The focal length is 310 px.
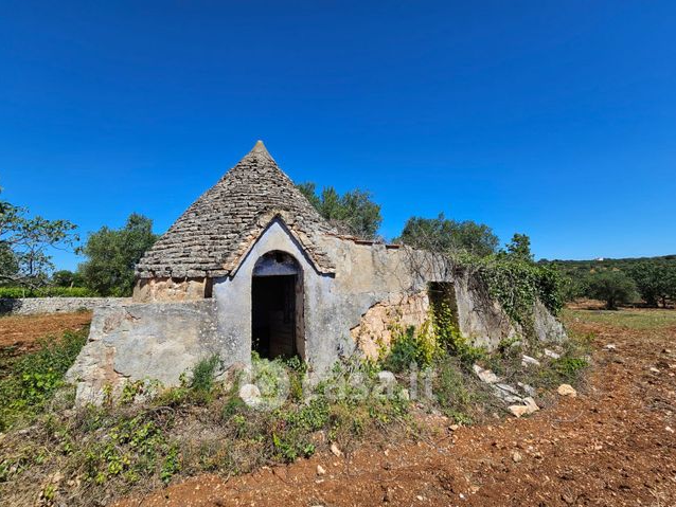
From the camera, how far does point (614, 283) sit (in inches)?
1014

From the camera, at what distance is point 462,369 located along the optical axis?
7.60 m

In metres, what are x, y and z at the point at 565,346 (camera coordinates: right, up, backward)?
(7.62, -3.13, -10.27)

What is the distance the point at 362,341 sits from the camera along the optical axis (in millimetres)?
7191

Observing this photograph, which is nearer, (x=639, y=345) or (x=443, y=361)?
(x=443, y=361)

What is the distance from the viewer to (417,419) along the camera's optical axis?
5718 millimetres

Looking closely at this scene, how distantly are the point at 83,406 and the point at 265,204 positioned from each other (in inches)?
203

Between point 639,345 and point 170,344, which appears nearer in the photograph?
point 170,344

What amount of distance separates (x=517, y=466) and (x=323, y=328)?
13.1 ft

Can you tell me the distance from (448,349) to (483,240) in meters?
23.3

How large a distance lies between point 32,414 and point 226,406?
273 centimetres

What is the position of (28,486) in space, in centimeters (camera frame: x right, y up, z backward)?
(-373, -281, -369)

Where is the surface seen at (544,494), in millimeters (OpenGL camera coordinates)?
(2643, -3098, -3920)

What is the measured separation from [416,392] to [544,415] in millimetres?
2496

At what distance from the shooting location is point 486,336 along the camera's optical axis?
918 cm

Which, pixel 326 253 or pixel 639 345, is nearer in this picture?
pixel 326 253

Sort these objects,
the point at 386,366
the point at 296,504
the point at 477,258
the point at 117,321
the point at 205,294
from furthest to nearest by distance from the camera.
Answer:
the point at 477,258 > the point at 386,366 > the point at 205,294 > the point at 117,321 > the point at 296,504

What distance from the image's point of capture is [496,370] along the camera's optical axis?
305 inches

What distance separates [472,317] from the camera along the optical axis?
9.04 metres

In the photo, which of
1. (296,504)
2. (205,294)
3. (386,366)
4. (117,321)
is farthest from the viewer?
(386,366)

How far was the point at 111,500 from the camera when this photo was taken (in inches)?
149

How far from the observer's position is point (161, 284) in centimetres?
650

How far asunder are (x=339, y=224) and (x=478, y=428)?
8343 mm
